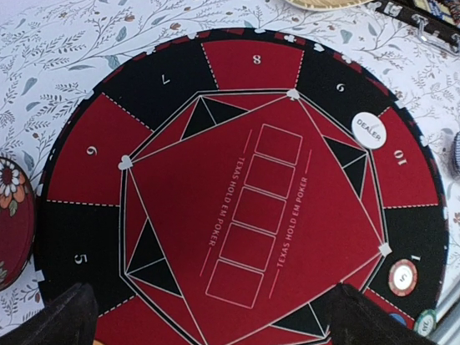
<question>My fingers vs the dealer button seen at x=368, y=127: how far apart, left to right? Round it. Tell me briefly.</question>
<answer>My estimate is 7 inches to the right.</answer>
<question>what's the forward distance to the dealer button seen at x=368, y=127 from the fingertips along the gripper's axis
Round it. Tell me briefly.</question>
<answer>Still 9 inches.</answer>
